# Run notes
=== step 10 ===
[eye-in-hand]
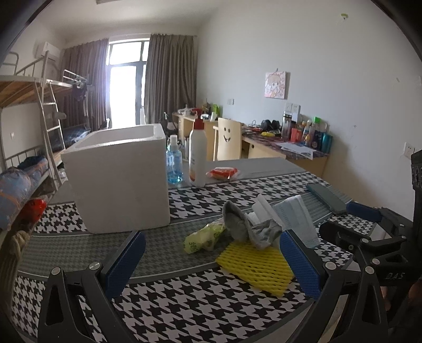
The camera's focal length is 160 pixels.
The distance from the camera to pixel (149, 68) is 2731 mm.
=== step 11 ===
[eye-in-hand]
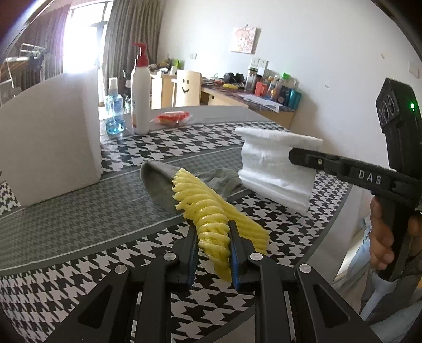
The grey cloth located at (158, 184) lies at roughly 192 mm from the camera.
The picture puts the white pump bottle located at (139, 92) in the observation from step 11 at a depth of 258 mm.
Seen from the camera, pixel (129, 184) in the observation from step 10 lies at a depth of 222 mm.
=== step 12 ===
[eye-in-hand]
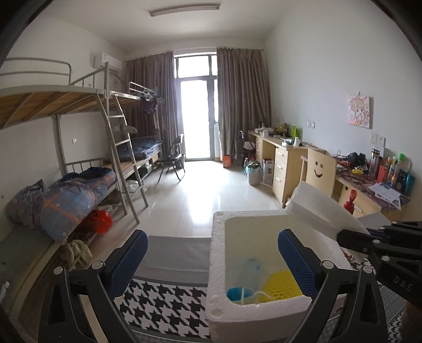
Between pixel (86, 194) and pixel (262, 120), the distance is 3530 mm.
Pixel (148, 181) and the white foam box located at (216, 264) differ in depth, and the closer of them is the white foam box located at (216, 264).
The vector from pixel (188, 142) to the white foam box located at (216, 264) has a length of 3772 mm.
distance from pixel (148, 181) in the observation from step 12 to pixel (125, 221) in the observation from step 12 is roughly 1249 mm
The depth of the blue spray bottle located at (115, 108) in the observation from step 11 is 277 mm.
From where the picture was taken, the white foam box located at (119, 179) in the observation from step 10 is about 212 mm away.
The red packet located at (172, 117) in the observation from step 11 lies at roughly 357 mm from the camera.
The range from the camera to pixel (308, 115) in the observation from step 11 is 969 mm.
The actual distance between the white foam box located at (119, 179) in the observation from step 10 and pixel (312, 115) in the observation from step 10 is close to 1444 mm.
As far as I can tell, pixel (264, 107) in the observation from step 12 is 3252 mm from the camera.
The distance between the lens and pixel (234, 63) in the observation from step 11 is 1297 mm.
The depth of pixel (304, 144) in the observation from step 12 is 1878 mm.
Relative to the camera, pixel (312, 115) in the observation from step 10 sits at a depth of 1101 mm.
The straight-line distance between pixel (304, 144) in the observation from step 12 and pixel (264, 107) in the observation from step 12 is 1824 mm.
